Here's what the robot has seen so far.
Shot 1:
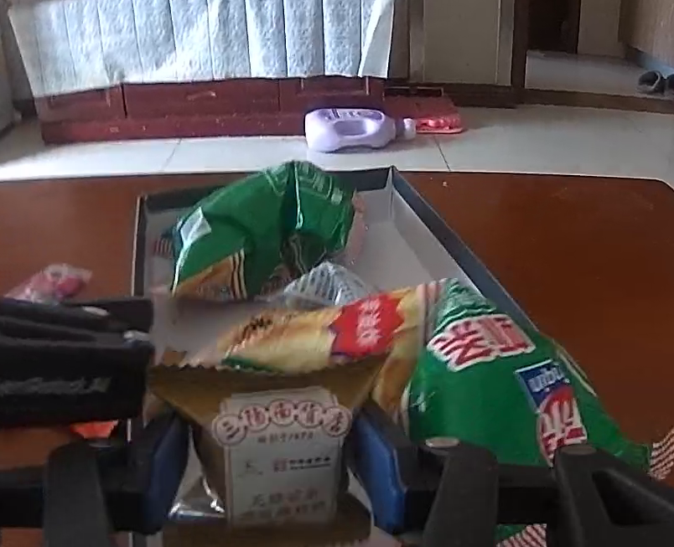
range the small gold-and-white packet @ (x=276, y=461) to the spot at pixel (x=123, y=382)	4.6 cm.
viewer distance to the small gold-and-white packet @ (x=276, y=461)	10.9 cm.
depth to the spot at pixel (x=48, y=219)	45.0 cm.
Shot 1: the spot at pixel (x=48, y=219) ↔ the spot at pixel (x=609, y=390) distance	41.0 cm.
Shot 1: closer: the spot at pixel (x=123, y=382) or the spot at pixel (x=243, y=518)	The spot at pixel (x=243, y=518).
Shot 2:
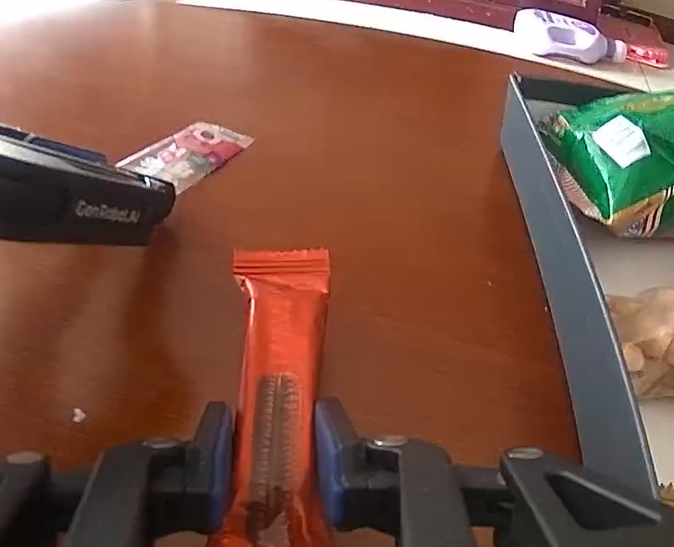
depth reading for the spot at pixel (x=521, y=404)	20.9 cm.
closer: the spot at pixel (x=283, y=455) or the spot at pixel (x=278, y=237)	The spot at pixel (x=283, y=455).
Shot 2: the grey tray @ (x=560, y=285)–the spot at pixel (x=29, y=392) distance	20.1 cm.
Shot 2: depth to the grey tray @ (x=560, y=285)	23.1 cm.
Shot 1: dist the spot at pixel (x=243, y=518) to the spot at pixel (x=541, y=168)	182.8 cm.
